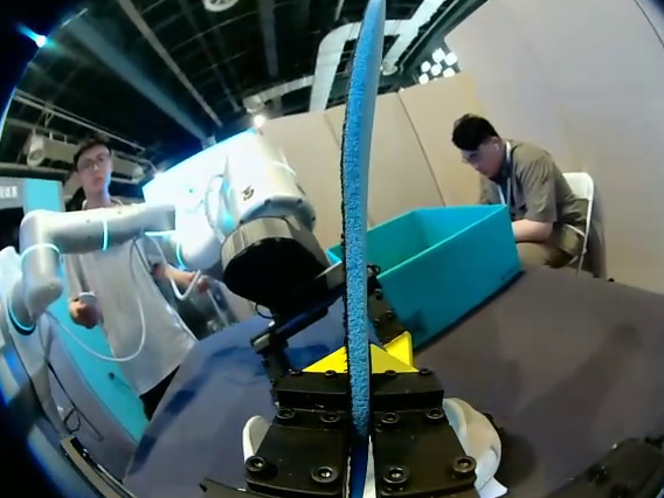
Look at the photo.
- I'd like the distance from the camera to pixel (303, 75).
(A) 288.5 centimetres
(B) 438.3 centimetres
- (B) 438.3 centimetres
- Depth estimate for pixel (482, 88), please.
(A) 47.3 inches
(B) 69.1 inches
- (A) 47.3 inches
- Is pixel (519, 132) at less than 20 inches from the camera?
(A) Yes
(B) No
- (B) No
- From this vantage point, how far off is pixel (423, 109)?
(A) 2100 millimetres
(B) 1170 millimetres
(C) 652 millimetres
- (A) 2100 millimetres
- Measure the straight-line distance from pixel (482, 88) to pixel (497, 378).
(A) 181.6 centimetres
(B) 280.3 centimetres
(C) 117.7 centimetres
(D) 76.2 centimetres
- (A) 181.6 centimetres
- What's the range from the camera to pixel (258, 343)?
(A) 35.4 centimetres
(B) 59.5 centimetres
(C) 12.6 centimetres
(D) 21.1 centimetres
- (D) 21.1 centimetres
